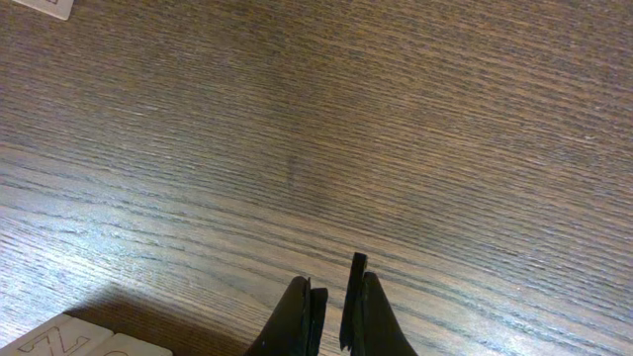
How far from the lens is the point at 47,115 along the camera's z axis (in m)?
0.138

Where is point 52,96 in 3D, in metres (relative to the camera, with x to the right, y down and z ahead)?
(-0.112, -0.035, 0.136)

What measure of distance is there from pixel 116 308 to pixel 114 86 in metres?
0.099

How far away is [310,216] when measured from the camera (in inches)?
4.99

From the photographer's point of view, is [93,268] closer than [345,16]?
No

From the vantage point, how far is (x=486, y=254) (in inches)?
4.67

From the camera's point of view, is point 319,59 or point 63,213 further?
point 63,213

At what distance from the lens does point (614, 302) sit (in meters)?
0.114

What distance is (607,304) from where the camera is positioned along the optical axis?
0.115m

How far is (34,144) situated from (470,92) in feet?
0.597

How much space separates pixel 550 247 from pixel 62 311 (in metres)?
0.211

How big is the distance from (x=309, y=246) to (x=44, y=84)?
13.3 centimetres

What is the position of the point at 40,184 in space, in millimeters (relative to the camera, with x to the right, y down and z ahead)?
(-123, 3, 143)

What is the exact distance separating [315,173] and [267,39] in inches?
2.11

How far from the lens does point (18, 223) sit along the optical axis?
148 mm

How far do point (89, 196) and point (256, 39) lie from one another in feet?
0.328

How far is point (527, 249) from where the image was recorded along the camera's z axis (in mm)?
116

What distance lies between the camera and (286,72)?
0.396 ft

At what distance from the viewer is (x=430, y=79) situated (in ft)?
0.373

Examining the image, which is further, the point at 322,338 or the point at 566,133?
the point at 322,338

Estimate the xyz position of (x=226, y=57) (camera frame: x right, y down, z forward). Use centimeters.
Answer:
(-3.3, -4.6, 12.3)
